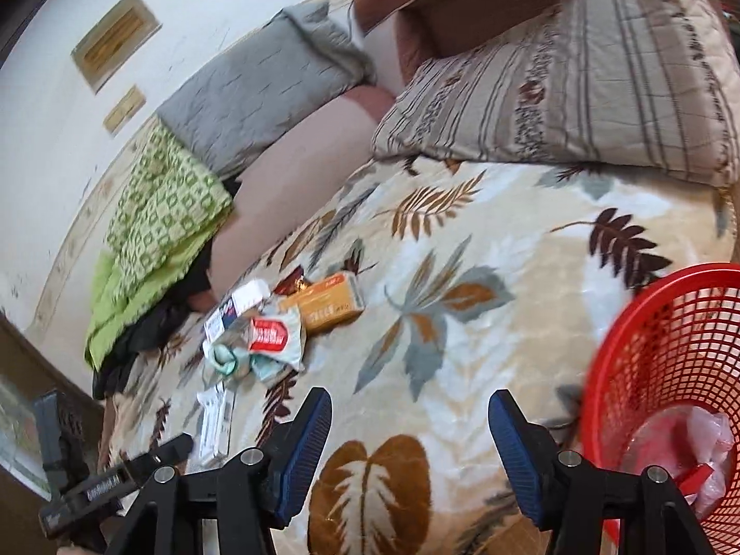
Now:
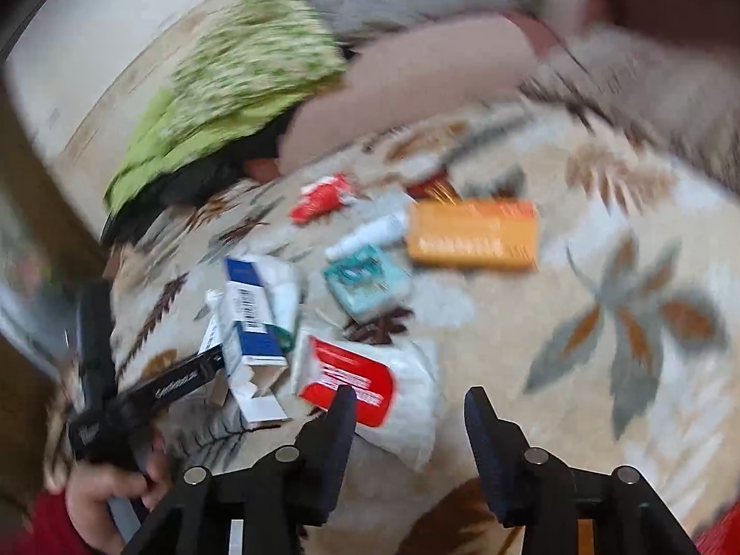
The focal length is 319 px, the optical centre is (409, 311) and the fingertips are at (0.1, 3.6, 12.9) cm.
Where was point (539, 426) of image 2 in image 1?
[364, 409]
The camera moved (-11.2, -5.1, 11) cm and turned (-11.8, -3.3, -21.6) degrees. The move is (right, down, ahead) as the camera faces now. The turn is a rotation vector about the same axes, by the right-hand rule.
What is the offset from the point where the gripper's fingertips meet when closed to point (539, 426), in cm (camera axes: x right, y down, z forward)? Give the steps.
Match in image 1: (364, 409)
Lens distortion: too large to triangulate
Depth by eye ≈ 15.9 cm
Right of the camera ≈ 7.2 cm
Down from the camera ≈ 6.4 cm
Offset = (right, down, depth) - fingertips = (7.2, 6.4, 15.9) - (0.1, 3.6, 12.9) = (7.1, 2.8, 3.0) cm
If I closed now, would that point be between the fingertips? no
